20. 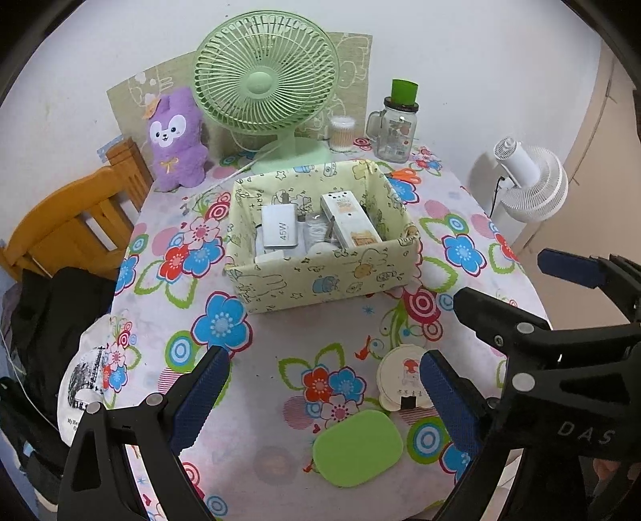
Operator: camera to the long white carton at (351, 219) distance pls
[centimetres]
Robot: 30 cm.
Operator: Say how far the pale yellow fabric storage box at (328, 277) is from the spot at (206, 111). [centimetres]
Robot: 33 cm.
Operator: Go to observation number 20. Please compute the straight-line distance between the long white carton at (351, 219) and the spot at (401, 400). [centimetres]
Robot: 22 cm.
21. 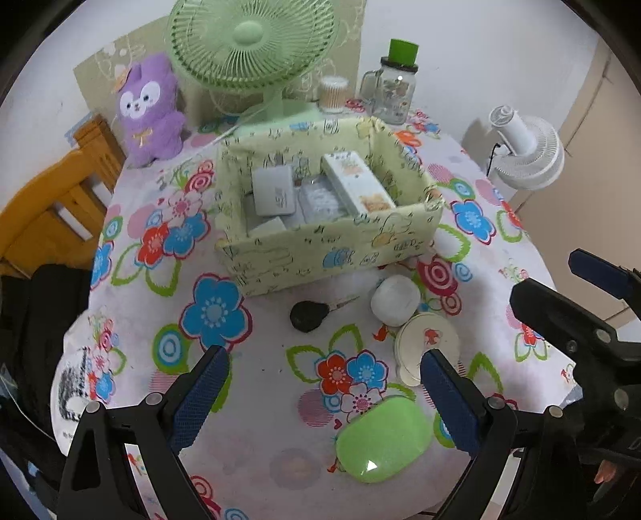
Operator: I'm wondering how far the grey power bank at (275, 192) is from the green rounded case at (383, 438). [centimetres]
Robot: 28 cm.
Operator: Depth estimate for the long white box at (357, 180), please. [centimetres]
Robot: 25 cm.
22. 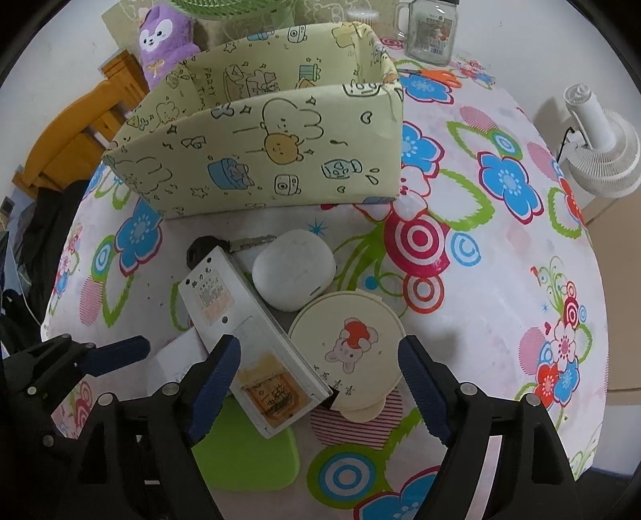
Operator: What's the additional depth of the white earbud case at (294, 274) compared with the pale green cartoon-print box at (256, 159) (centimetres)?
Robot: 2 cm.
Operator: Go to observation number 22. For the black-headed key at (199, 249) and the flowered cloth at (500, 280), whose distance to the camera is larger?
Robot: The black-headed key.
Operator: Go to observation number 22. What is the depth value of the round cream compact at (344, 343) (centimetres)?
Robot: 14 cm.
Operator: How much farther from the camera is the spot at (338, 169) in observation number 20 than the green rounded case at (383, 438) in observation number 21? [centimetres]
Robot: 12 cm.
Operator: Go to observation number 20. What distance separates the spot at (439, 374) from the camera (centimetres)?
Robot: 9 cm.
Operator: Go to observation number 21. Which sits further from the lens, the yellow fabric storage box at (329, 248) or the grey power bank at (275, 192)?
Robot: The grey power bank.
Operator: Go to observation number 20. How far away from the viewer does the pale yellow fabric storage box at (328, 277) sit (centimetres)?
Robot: 25 cm.
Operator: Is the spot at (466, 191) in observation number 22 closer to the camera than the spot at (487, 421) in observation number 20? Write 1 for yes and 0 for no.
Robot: 0
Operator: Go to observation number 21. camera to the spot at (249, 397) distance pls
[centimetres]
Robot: 21 cm.
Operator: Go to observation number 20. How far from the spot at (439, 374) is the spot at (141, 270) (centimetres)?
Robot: 44 cm.
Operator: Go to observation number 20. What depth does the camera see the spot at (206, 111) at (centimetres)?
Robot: 29 cm.
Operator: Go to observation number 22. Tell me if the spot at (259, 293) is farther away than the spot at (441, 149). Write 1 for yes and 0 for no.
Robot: 0
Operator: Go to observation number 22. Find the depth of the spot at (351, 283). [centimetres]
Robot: 16 cm.
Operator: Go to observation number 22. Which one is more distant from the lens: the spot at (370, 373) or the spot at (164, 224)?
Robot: The spot at (164, 224).
